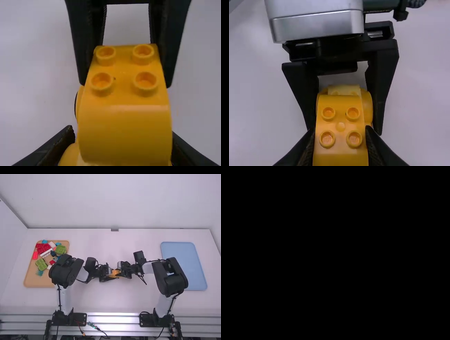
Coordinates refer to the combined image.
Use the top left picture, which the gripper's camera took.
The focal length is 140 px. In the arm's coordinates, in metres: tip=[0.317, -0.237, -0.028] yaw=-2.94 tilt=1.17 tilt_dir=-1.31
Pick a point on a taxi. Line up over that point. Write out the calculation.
Taxi: pixel (125, 132)
Where the gripper would land: (114, 133)
Error right in the image ≈ 0.011 m
Error up in the image ≈ -0.018 m
Image right, in the arm's axes = (cos(yaw), sin(yaw)) = (cos(-2.94), sin(-2.94)) = (-0.980, -0.200)
Image up, in the arm's axes = (-sin(yaw), cos(yaw)) = (0.200, -0.980)
Move = error right * image right + error up * image up = 0.011 * (-0.980, -0.200) + (-0.018) * (0.200, -0.980) = (-0.014, 0.015) m
Target = tip + move = (0.317, -0.237) + (-0.014, 0.015) = (0.303, -0.222) m
Length of the move = sqrt((-0.014)^2 + 0.015^2) = 0.021 m
Lined up before moving (within 0.02 m)? 0.021 >= 0.02, so no
